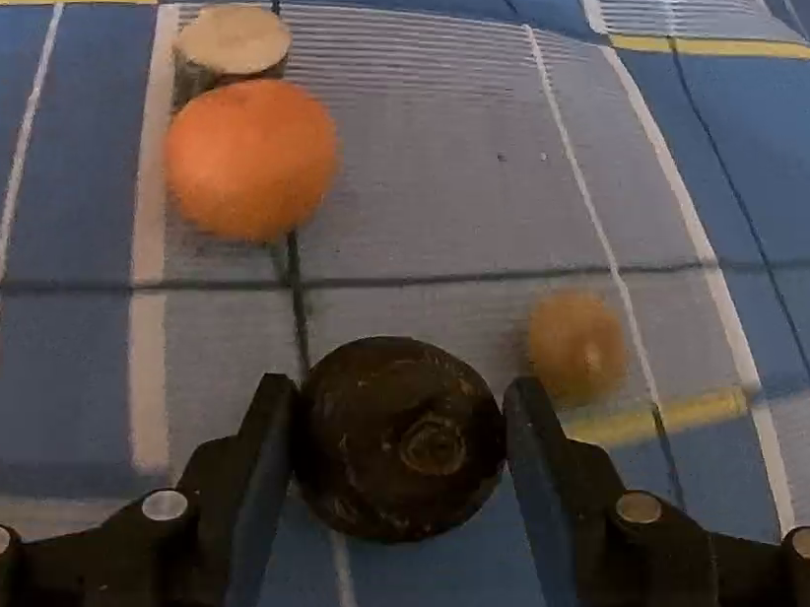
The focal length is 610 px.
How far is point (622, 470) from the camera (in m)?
0.143
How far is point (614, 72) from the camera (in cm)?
22.7
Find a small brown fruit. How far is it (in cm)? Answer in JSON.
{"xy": [576, 343], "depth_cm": 13.6}
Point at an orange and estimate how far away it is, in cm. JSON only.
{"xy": [251, 161], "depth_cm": 12.7}
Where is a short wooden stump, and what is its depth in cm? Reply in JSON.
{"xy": [232, 52], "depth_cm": 15.2}
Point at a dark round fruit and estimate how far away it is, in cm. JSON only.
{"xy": [399, 437], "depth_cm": 10.0}
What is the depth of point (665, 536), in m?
0.066
